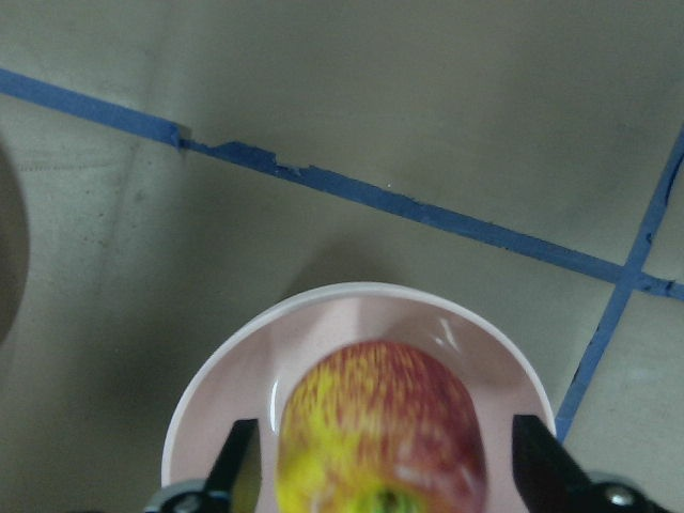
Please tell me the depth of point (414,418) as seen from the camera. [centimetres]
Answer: 17.5
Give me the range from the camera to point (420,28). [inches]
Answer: 8.6
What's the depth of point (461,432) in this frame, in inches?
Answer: 7.2
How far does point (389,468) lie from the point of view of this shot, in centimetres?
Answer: 17.2
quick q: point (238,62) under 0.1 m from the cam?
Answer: No.
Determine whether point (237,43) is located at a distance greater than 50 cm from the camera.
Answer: No.
